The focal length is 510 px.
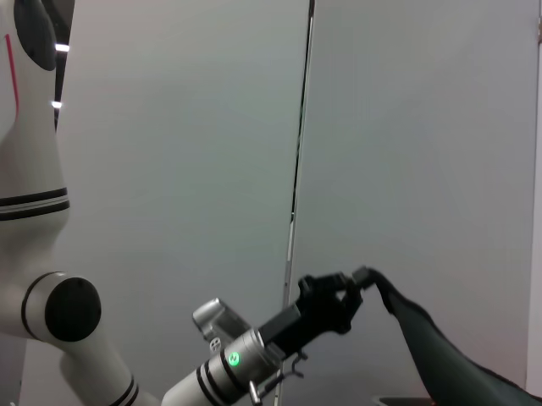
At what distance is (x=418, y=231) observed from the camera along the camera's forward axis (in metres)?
0.81

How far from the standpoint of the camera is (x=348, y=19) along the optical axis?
841 millimetres

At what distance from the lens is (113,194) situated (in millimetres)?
759

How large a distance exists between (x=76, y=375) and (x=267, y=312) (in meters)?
0.34

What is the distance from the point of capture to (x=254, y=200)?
0.78 metres

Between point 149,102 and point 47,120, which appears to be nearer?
point 47,120

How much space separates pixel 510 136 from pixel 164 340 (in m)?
0.64

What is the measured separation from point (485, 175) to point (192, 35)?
51.8 centimetres

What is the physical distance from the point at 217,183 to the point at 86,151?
0.642ft

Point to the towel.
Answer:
[432, 346]

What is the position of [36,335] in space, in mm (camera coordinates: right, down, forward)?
(-197, 108, 426)

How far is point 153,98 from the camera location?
2.569ft

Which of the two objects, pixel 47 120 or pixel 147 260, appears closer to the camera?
pixel 47 120

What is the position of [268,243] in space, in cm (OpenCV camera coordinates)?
(-1.2, 5.9, 77.7)

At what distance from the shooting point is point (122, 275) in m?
0.75

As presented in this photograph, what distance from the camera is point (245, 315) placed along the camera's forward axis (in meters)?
0.76

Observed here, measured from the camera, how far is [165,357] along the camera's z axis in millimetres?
738
